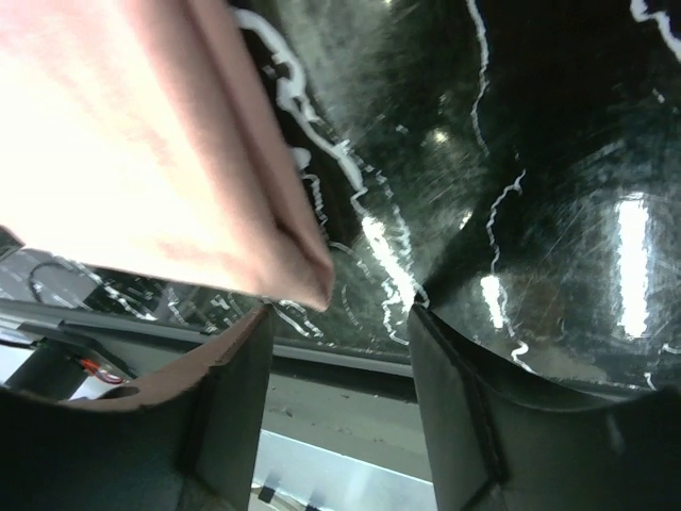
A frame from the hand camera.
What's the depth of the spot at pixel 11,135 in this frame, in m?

That's 0.145 m.

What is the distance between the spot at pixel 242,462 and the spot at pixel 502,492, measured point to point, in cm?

About 6.4 cm apart.

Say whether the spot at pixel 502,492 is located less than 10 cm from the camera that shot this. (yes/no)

yes

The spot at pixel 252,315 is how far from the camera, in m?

Its depth is about 0.134 m.

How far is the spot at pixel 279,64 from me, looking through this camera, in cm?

Somewhere near 9.7 cm.

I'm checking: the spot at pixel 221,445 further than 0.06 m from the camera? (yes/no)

yes

